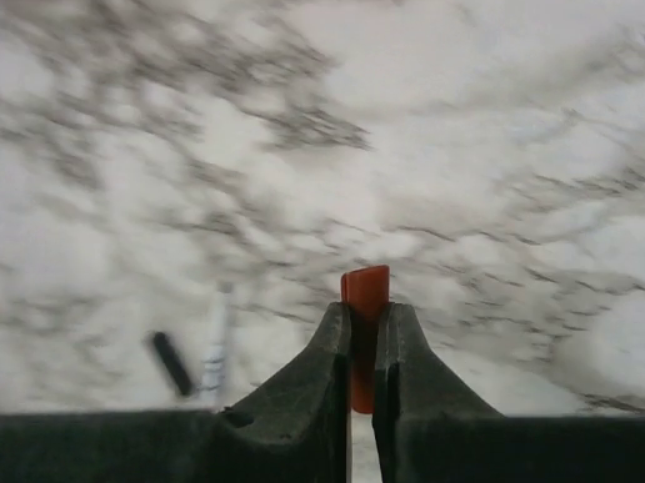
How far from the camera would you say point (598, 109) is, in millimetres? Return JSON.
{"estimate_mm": 225}
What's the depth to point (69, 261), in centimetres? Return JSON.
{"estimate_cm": 40.2}
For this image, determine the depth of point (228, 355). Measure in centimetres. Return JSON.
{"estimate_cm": 31.5}
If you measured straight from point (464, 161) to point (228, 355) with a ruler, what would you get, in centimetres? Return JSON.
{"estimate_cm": 16.9}
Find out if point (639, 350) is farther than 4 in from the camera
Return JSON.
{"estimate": true}
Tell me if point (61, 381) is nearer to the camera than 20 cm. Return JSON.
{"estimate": false}
